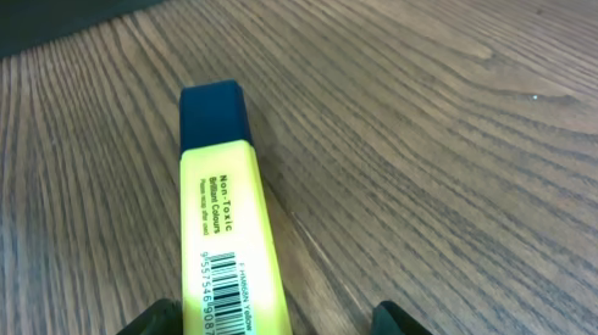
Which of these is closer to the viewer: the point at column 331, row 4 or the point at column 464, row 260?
the point at column 464, row 260
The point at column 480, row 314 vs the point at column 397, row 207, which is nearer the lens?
the point at column 480, row 314
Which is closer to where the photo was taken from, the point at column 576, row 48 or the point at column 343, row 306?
the point at column 343, row 306
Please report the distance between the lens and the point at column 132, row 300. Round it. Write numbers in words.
eleven centimetres
